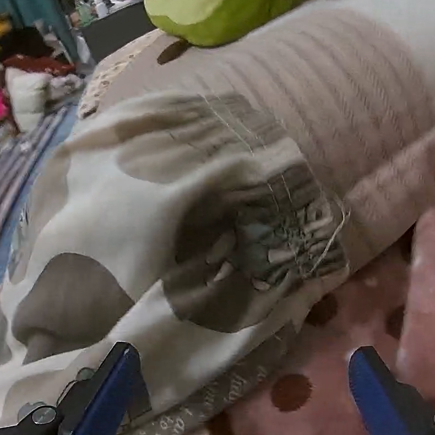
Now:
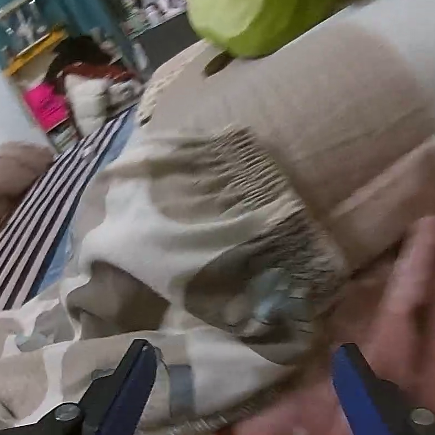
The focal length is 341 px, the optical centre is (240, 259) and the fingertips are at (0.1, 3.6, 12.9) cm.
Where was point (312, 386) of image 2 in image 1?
[330, 397]
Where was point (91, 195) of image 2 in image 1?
[49, 175]
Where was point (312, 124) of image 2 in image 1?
[311, 106]
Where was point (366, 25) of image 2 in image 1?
[360, 11]
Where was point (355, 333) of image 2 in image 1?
[367, 336]
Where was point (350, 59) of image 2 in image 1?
[348, 42]
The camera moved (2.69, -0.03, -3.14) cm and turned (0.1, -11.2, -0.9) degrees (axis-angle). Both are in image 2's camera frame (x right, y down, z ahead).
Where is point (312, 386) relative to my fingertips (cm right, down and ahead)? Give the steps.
Same point in image 1: (330, 397)
Lens distortion: noticeable, but triangulation still works here
Corrected for the turn = (330, 397) rotated by (-0.1, 11.2, 0.9) degrees = (404, 410)
Disparity in x = 404 - 312 = 92 px
Pixels from centre = 404 - 240 = 164 px
Depth = (focal length * move right - pixels from centre * move ahead) / disparity = (341 * 2.69 - 164 * (-3.14)) / 92 = (917.29 - (-514.96)) / 92 = 1432.25 / 92 = 15.6 cm
Right of the camera ~ 3.5 cm
Down from the camera ~ 6.2 cm
Offset = (right, down, depth) - fingertips = (3.5, 6.2, 15.6) - (0.1, 3.6, 12.9) = (3.4, 2.6, 2.7) cm
If I closed now, would that point be between the fingertips? no
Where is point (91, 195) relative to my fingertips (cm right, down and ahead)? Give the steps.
Same point in image 1: (49, 175)
Lens distortion: too large to triangulate
Estimated depth ~ 21.7 cm
Right of the camera ~ -10.3 cm
Down from the camera ~ -4.5 cm
Offset = (right, down, depth) - fingertips = (-10.3, -4.5, 21.7) - (0.1, 3.6, 12.9) = (-10.4, -8.1, 8.8) cm
If I closed now, would that point be between the fingertips? no
